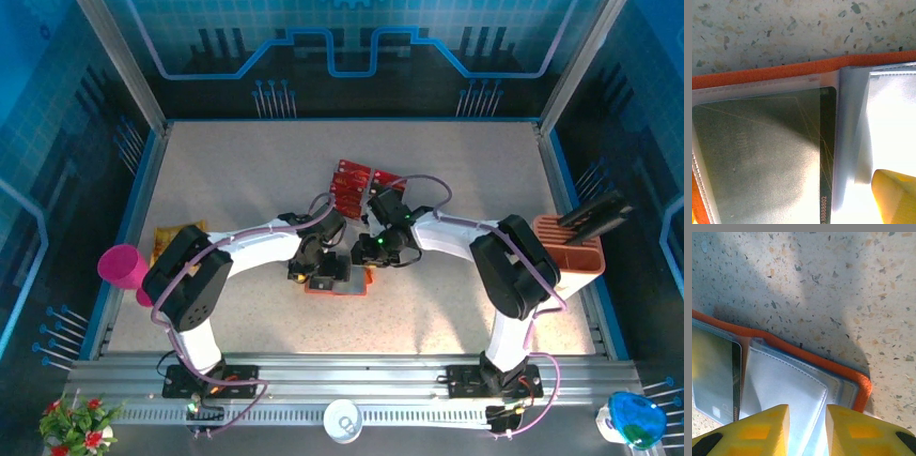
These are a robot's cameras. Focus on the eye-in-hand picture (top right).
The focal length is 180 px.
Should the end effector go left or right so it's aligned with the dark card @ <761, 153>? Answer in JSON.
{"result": "left"}

